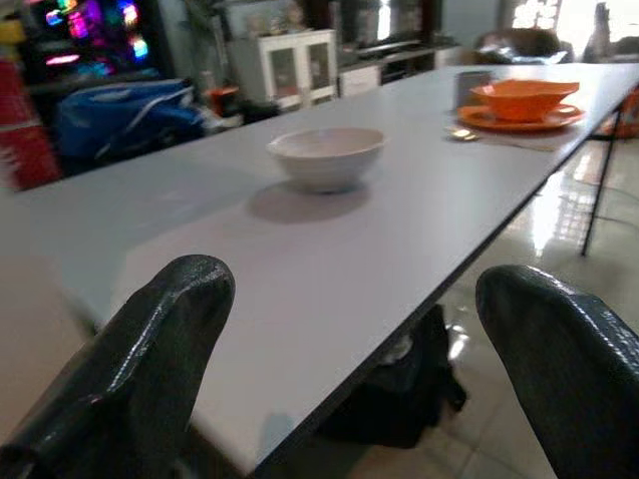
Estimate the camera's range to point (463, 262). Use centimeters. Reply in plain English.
From the lens, point (463, 262) is about 36.0 centimeters away.

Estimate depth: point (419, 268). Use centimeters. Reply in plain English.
Measured from the camera, point (419, 268) is 35.0 centimeters away.

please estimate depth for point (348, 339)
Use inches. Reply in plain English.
The z-distance from the camera to point (348, 339) is 11.1 inches.

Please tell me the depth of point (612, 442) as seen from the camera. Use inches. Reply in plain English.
The z-distance from the camera to point (612, 442) is 2.4 inches.

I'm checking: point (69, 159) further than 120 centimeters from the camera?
no

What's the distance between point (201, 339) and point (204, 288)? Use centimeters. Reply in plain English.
Going straight from point (201, 339) to point (204, 288) covers 1.1 centimeters.

